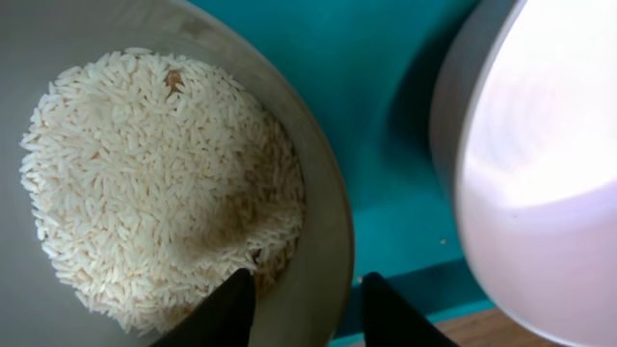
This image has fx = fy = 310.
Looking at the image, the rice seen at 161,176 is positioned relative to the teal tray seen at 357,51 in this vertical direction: down.
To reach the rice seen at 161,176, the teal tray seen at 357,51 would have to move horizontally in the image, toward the left.
